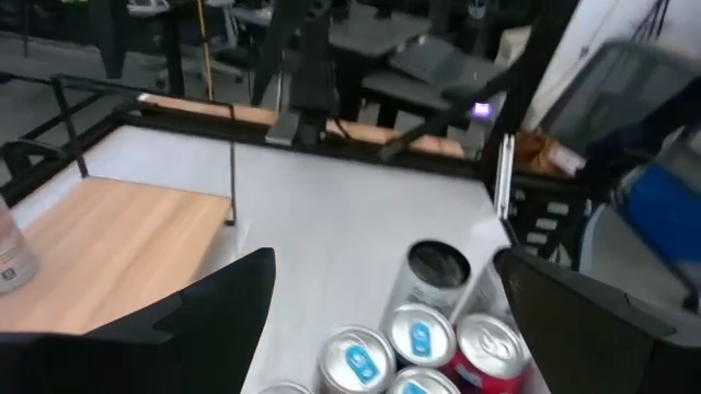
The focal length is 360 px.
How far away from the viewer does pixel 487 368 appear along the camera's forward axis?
258mm

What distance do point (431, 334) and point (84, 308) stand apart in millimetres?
311

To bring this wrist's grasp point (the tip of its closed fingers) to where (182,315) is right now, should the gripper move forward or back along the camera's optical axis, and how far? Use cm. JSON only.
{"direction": "back", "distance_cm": 4.5}

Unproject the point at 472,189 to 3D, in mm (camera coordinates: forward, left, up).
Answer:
(695, -234, 22)

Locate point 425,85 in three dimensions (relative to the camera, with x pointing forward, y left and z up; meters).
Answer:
(0.945, -0.192, 0.307)

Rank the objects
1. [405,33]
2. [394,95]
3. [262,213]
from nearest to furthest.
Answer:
1. [262,213]
2. [394,95]
3. [405,33]

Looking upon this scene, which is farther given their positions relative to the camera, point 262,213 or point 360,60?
point 360,60

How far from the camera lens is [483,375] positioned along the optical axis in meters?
0.257

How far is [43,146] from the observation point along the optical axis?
0.534 m

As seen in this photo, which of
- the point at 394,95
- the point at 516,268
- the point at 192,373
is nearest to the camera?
the point at 192,373

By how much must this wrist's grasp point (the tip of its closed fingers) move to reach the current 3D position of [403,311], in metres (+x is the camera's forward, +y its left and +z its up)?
(0.170, -0.029, -0.068)

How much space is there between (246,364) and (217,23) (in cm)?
299.8

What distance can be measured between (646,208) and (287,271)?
2712mm

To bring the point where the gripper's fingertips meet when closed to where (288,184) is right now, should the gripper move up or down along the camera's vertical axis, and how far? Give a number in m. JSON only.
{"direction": "up", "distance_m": 0.047}

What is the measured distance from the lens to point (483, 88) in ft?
2.032

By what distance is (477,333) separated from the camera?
0.283 metres

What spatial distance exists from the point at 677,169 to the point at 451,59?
1.990 metres

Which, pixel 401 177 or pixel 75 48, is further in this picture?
pixel 75 48

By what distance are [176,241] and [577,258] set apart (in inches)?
47.91

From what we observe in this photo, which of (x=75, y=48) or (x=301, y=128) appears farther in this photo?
(x=75, y=48)

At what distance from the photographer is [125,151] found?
60.7 centimetres

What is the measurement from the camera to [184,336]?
0.060 meters

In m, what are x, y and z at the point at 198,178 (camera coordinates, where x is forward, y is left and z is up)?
(0.581, 0.255, 0.036)

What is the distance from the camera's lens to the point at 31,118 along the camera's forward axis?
2143 mm

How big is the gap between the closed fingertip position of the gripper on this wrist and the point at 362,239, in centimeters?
42.2

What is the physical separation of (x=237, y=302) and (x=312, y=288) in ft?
1.228

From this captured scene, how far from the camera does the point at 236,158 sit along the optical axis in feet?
2.115
